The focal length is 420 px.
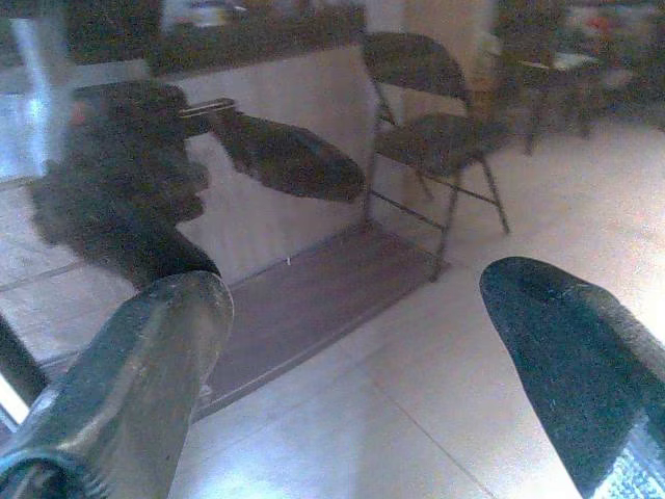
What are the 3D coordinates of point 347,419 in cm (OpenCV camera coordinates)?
(2.8, 35.3, 85.5)

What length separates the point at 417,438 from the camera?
2.964 ft

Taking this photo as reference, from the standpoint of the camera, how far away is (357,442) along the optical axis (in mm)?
868

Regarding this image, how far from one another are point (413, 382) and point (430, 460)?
20.0cm

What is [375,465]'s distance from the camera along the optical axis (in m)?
0.894

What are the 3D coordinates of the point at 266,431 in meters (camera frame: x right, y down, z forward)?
(-0.133, 0.368, 0.830)

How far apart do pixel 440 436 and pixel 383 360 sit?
209 mm

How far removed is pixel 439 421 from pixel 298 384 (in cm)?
32.7

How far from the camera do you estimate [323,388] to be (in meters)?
0.836

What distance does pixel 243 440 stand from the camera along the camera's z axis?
2.709 feet

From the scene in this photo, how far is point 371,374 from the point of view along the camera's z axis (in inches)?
35.22

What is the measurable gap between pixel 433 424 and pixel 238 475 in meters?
0.420

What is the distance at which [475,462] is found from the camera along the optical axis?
95.3 cm

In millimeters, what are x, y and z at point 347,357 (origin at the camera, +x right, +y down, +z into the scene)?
(29, 227, 863)

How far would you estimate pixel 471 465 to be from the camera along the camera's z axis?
3.109ft

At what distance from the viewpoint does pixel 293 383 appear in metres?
0.836

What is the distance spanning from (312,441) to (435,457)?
296 mm

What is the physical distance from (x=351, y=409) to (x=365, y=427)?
5.3cm
